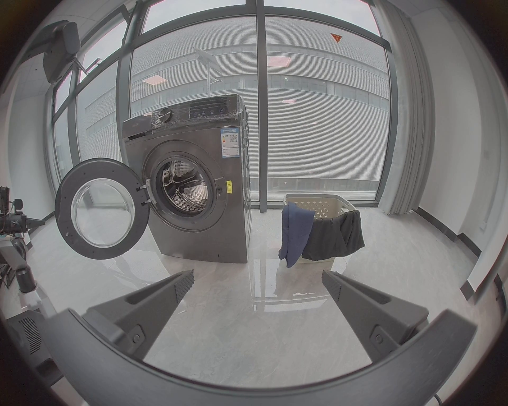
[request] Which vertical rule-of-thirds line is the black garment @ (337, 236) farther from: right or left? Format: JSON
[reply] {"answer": "left"}
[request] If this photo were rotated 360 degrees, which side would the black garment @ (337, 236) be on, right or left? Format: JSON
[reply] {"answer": "right"}
